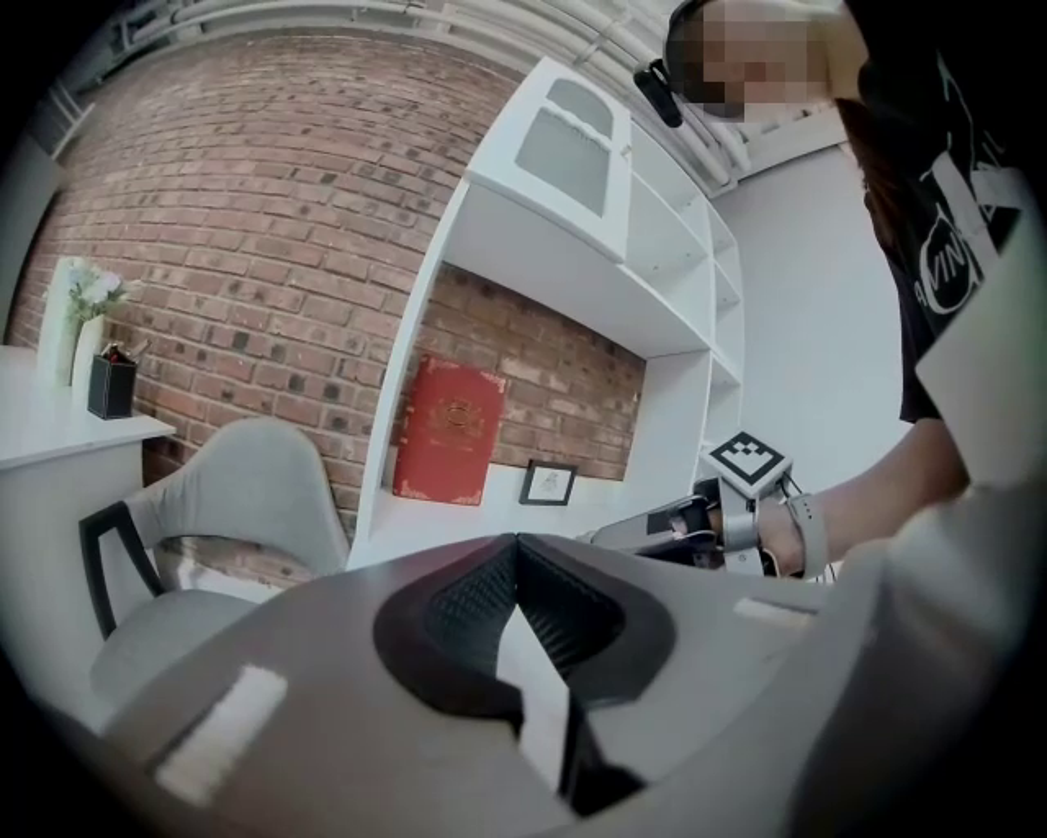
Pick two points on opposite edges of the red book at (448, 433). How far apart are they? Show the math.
True size ≈ 17.5 cm
Endpoints: (404, 423), (492, 443)
Apparent size = √((492 - 404)² + (443 - 423)²) = 90 px
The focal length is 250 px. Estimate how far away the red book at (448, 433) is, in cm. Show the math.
Depth = focal length · true size / apparent size = 250 · 17.5 / 90 = 48.6 cm
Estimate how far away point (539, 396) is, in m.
0.71
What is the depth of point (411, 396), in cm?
43.5
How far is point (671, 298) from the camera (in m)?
0.71
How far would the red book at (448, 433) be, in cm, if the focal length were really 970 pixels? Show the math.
Depth = focal length · true size / apparent size = 970 · 17.5 / 90 = 188.6 cm
